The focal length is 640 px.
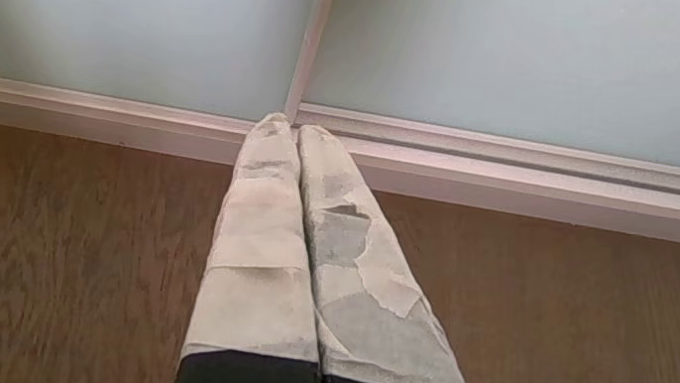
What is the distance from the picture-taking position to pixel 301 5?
1.937ft

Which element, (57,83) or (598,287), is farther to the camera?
(598,287)

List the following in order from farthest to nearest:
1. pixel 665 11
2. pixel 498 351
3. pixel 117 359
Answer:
pixel 498 351 > pixel 117 359 > pixel 665 11

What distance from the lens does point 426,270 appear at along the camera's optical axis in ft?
2.810

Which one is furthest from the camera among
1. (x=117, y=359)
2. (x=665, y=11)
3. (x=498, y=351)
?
(x=498, y=351)

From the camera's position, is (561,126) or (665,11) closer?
(665,11)

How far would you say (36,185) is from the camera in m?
0.767

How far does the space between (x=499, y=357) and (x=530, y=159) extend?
0.813 feet

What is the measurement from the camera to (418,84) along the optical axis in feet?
2.254

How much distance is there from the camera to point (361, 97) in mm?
716

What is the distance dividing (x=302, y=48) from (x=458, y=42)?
149 mm

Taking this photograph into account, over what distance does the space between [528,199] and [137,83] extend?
0.526 m

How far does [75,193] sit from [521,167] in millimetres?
562

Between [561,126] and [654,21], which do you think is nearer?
[654,21]

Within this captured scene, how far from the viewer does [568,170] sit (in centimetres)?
81.9

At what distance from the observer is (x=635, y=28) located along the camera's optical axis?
1.942 feet

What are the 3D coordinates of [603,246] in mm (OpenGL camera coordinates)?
(351, -74, -940)

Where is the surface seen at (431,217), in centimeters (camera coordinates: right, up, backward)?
(11.7, -3.5, -89.0)

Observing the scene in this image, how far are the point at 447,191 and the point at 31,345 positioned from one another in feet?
1.830

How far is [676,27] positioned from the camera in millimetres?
589

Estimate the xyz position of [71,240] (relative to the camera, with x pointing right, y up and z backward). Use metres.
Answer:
(-0.333, -0.061, -0.750)

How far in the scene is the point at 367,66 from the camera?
2.189ft

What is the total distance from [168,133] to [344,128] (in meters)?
0.227
